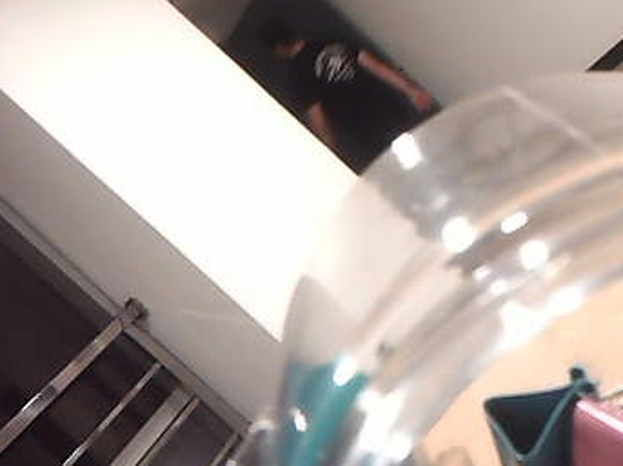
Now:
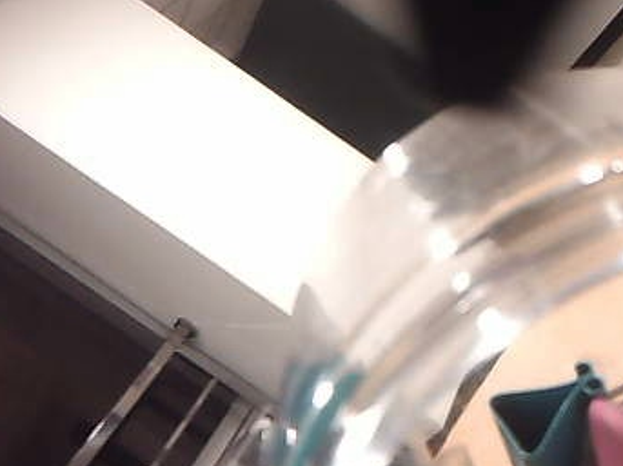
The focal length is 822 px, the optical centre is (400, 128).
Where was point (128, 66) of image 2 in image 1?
[115, 37]
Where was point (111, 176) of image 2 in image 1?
[83, 146]
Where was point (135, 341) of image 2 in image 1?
[83, 316]
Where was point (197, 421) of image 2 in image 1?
[135, 404]
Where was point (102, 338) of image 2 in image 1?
[49, 308]
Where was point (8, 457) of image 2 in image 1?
out of view
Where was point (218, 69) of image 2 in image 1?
[205, 54]
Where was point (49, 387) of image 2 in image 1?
out of view
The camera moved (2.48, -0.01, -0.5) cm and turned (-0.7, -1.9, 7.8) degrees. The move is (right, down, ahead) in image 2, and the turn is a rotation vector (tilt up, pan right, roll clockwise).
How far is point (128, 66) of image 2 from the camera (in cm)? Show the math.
Same point in image 1: (115, 37)
Lens distortion: small
With the camera's turn undone = (115, 37) rotated by (0.7, 1.9, -7.8) degrees = (135, 65)
Disparity in x = 135 − 128 = 7 px, too small to triangulate
Depth by eye ≈ 289.0 cm
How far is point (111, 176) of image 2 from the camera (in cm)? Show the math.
Same point in image 1: (83, 146)
Lens distortion: small
With the camera's turn undone = (83, 146) rotated by (0.7, 1.9, -7.8) degrees = (119, 176)
Disparity in x = 119 − 111 = 8 px, too small to triangulate
Depth by eye ≈ 268.2 cm
